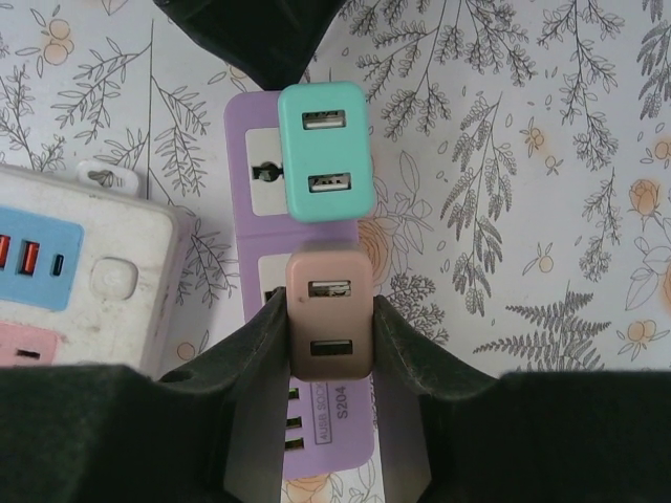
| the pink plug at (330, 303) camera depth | 12.1 cm |
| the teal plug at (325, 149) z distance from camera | 11.8 cm |
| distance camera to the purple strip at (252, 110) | 14.3 cm |
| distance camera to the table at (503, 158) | 20.6 cm |
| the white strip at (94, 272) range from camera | 15.5 cm |
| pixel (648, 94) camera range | 21.4 cm |
